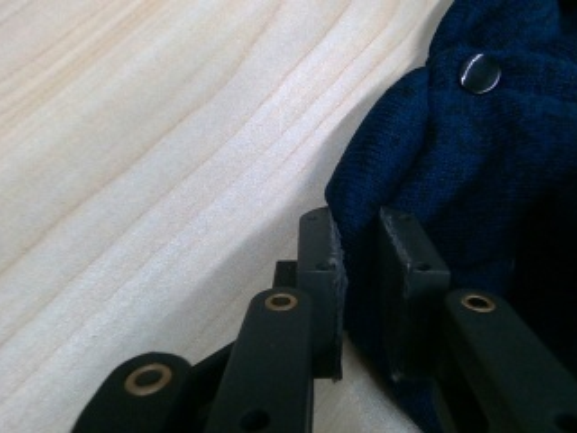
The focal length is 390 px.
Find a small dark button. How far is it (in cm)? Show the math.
Pixel: (482, 71)
Endpoints: (460, 73), (500, 73)
Size in the image = 500 - 460 = 40 px
Real size ≈ 1.1 cm
Distance = focal length * real size / size in the image = 390 * 1.1 / 40 = 10.7 cm
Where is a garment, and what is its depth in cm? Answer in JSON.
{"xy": [541, 170], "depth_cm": 9.6}
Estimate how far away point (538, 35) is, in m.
0.116
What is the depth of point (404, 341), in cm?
7.6
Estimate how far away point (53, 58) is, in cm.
12.2
